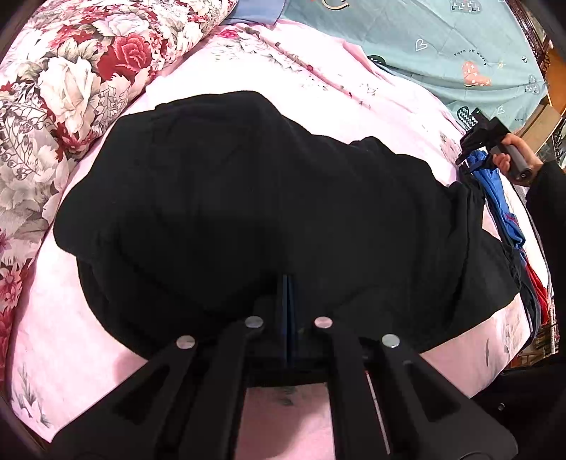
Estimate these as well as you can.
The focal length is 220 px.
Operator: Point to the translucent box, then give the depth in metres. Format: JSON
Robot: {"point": null, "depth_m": null}
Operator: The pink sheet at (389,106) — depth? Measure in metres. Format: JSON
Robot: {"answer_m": 0.388}
